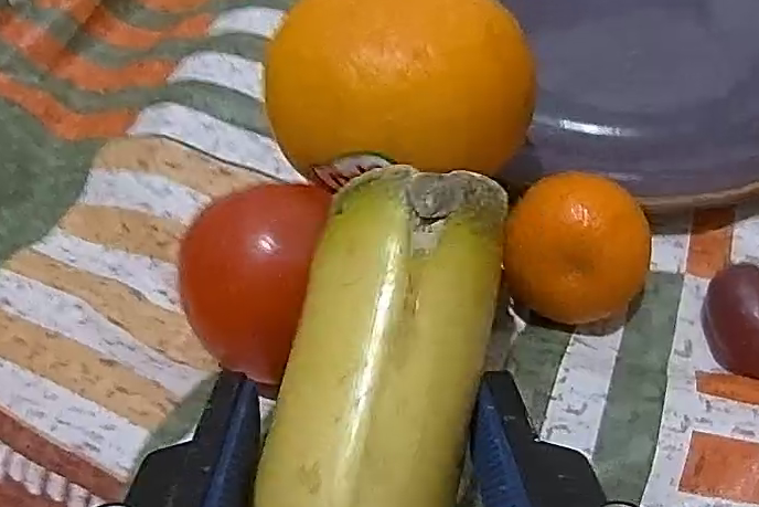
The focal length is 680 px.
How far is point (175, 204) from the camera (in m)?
0.190
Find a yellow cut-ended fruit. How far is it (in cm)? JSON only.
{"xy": [355, 486], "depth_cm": 9.4}
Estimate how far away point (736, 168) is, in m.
0.156
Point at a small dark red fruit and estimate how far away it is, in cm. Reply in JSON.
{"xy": [754, 326], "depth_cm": 12.9}
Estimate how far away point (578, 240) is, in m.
0.139
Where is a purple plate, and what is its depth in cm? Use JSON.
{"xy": [705, 27], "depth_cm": 19.7}
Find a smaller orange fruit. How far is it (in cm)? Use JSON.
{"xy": [576, 231], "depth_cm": 13.9}
